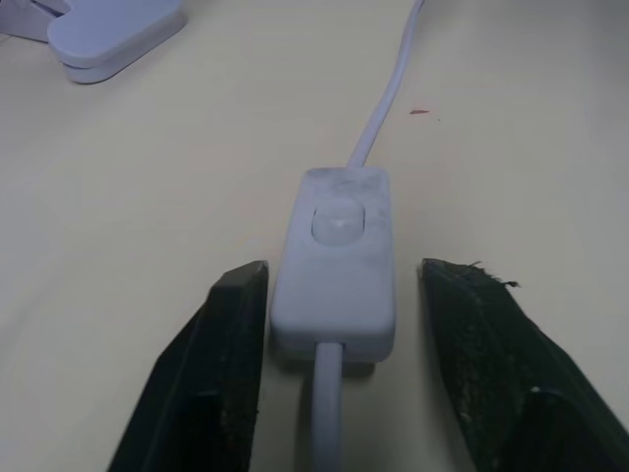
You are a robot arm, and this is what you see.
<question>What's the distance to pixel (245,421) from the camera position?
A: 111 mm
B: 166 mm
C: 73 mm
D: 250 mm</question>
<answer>C</answer>
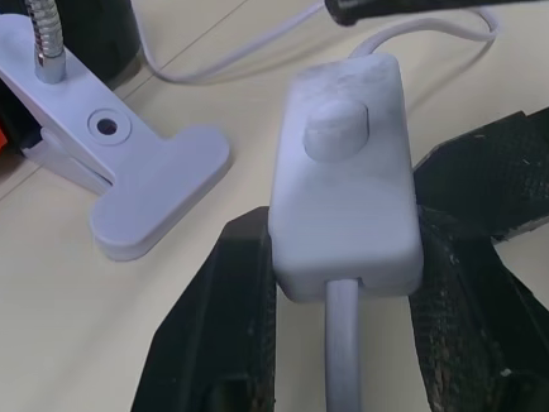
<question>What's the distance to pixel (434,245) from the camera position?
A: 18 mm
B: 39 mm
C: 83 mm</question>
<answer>C</answer>
